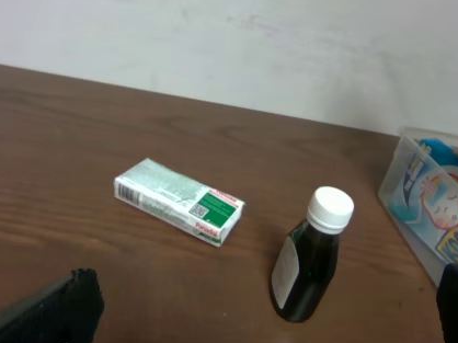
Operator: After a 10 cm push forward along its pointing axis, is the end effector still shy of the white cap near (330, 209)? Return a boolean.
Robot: true
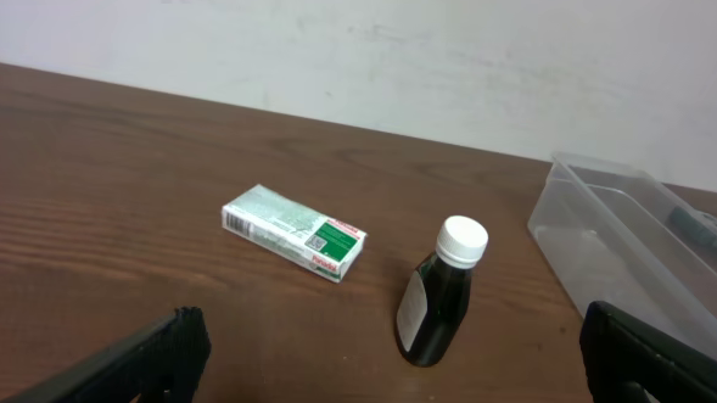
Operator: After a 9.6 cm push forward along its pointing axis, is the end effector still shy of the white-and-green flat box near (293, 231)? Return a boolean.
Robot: true
